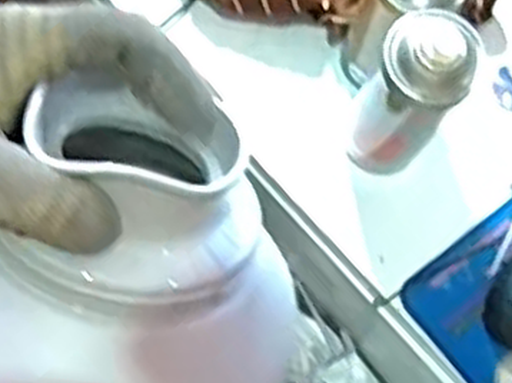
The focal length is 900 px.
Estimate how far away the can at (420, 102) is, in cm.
65.4
